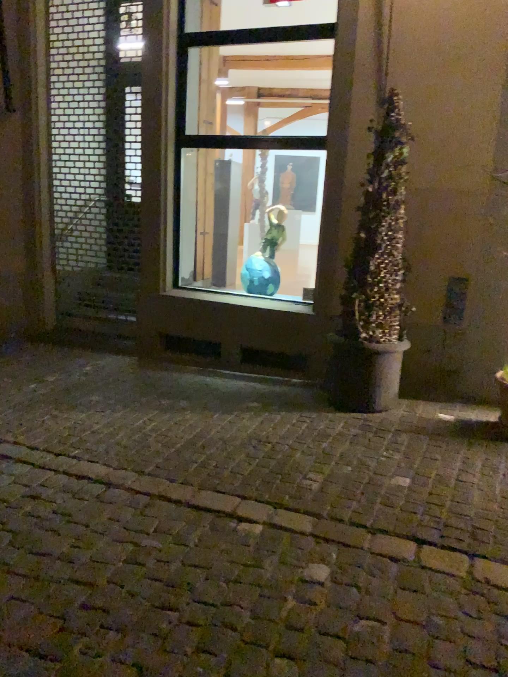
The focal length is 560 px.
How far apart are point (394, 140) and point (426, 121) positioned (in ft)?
1.76

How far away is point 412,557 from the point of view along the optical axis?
7.87ft

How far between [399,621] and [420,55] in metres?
3.71

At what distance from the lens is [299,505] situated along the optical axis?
2797 millimetres

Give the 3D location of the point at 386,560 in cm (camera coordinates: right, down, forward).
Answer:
(57, 98, 238)

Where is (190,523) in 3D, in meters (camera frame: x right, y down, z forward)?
(-0.30, 0.91, 2.64)

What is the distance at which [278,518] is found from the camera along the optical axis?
268 cm

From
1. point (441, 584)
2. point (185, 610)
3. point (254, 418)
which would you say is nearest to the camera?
point (185, 610)

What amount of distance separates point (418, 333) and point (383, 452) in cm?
136

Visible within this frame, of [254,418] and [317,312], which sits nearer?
[254,418]

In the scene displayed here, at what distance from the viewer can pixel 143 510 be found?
9.06ft

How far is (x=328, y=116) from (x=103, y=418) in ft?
9.39

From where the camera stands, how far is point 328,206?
15.0ft

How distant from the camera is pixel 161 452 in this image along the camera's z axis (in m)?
3.39

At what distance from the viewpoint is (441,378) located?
4.36 m

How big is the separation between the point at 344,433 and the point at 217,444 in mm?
821

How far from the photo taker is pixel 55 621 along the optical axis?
1.97 m

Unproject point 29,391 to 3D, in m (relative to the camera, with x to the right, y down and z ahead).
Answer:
(-1.78, 0.48, 4.45)

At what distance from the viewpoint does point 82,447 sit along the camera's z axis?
3445 mm

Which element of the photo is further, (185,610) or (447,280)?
(447,280)

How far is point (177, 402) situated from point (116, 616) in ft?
7.35

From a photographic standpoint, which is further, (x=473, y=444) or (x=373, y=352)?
(x=373, y=352)

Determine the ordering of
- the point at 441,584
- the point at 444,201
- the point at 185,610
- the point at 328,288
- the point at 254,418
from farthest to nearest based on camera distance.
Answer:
the point at 328,288, the point at 444,201, the point at 254,418, the point at 441,584, the point at 185,610
